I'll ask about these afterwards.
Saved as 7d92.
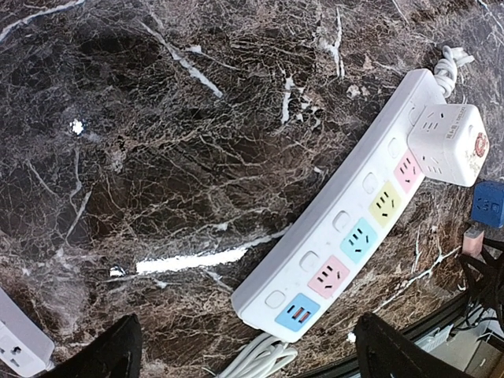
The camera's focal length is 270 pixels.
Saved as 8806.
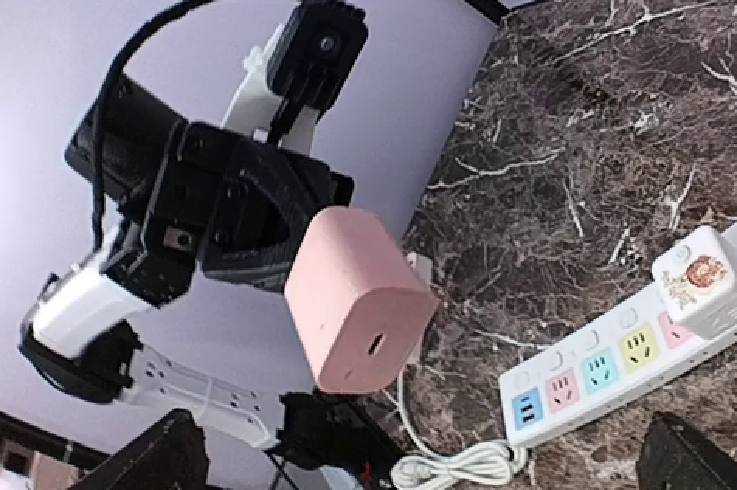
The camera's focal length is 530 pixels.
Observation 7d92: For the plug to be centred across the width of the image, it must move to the left.
